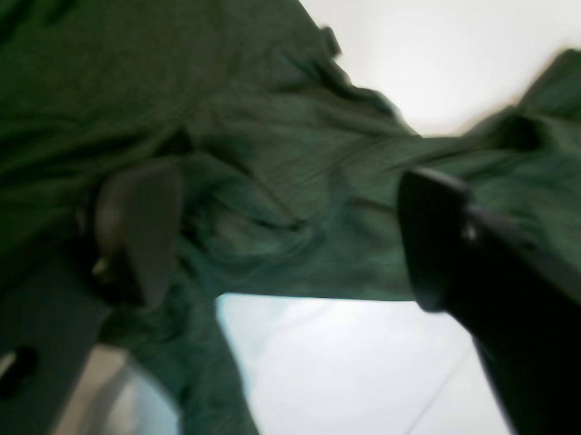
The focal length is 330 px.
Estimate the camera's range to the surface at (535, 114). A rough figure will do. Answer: 186 millimeters
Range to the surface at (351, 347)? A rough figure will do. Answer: 232 millimeters
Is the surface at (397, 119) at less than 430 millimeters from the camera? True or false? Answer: True
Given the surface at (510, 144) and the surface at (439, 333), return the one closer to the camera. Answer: The surface at (510, 144)
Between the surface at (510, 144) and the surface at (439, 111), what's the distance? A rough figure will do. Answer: 47 millimeters
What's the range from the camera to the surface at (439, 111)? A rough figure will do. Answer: 189 millimeters
